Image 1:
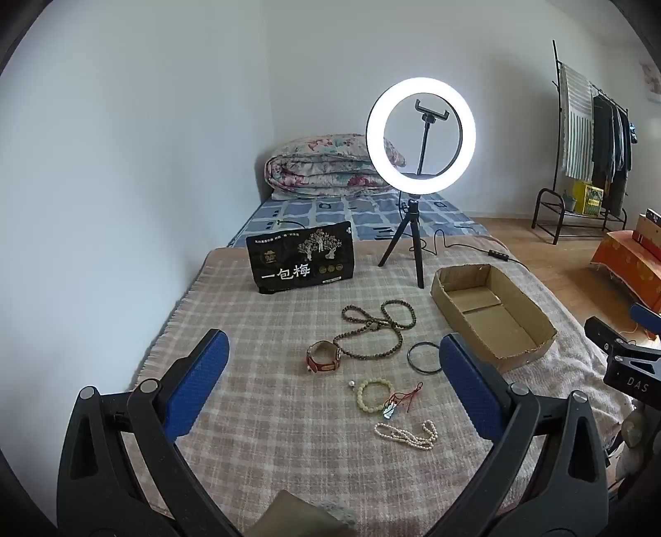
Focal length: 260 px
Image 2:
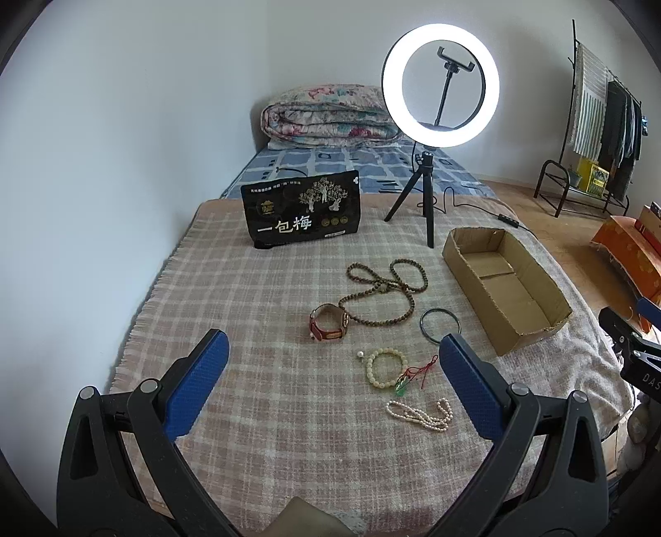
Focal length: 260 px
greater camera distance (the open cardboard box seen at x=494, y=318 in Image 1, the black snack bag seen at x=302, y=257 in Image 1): the black snack bag
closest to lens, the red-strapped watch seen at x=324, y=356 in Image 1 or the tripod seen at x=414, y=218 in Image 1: the red-strapped watch
